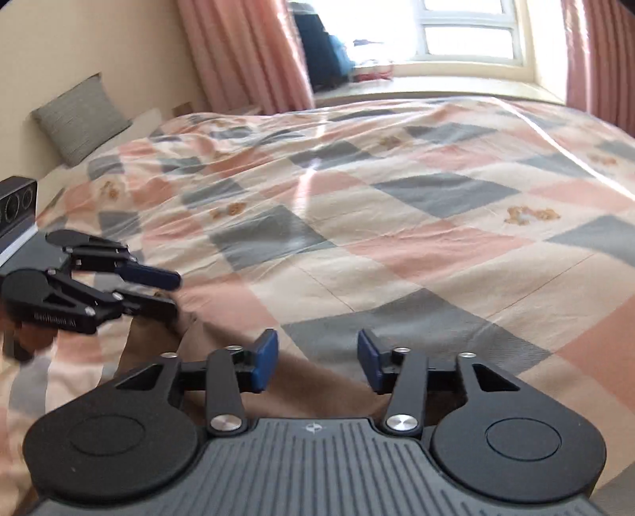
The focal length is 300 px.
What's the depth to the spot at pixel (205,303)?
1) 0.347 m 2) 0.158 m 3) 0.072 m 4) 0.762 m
1
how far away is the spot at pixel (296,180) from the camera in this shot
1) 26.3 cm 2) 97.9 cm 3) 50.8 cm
3
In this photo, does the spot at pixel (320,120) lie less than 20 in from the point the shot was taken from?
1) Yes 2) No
2
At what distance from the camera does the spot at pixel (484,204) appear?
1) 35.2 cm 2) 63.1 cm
1
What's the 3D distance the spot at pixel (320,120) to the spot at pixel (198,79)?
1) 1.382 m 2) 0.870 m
1
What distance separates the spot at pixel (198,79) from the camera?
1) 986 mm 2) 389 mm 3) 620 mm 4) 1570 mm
4
